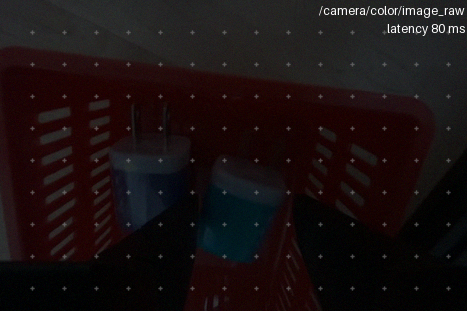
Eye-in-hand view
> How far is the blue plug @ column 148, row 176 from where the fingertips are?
About 1.5 inches
